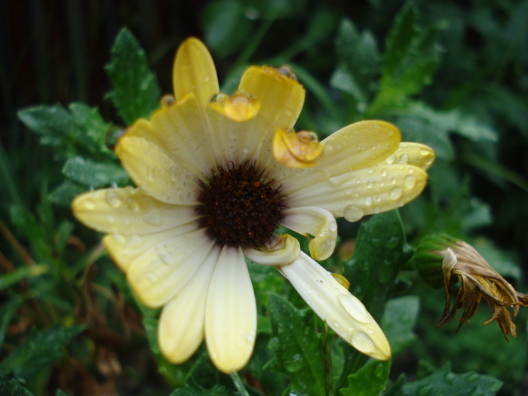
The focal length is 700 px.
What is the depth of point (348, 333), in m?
0.101
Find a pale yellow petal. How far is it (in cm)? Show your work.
Location: (363, 191)
Opposite edges: (287, 203), (425, 180)
Apparent size = √((425 − 287)² + (203 − 180)²) = 140 px
Physical size ≈ 2.2 cm
Depth = focal length × physical size / apparent size = 700 × 2.2 / 140 = 11.0 cm
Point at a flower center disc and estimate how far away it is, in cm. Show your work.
Location: (240, 207)
Opposite edges: (201, 185), (277, 226)
Apparent size = √((277 − 201)² + (226 − 185)²) = 86 px
Physical size ≈ 1.4 cm
Depth = focal length × physical size / apparent size = 700 × 1.4 / 86 = 11.4 cm
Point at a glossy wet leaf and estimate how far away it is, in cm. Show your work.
Location: (132, 79)
Opposite edges: (122, 29), (139, 117)
Apparent size = √((139 − 122)² + (117 − 29)²) = 90 px
Physical size ≈ 1.8 cm
Depth = focal length × physical size / apparent size = 700 × 1.8 / 90 = 14.0 cm
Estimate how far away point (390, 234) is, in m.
0.122
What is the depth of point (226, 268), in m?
0.112
